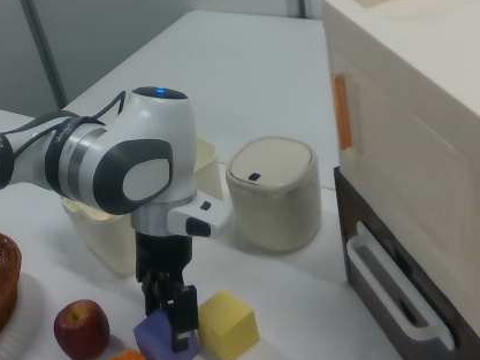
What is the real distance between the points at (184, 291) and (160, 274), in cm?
5.3
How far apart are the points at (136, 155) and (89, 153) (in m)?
0.052
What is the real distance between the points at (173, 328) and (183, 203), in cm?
17.0
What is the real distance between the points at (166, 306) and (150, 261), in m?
0.065
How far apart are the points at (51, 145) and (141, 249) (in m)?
0.186
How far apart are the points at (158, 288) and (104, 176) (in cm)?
22.2
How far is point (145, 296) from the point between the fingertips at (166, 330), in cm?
5.6
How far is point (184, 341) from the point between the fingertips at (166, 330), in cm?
5.9
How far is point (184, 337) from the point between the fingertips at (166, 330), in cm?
6.1
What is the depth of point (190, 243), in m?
0.908
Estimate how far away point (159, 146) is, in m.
0.801
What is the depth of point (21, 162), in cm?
81.4
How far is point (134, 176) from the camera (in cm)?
77.3
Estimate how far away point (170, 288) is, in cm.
89.5
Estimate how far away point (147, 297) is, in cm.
98.9
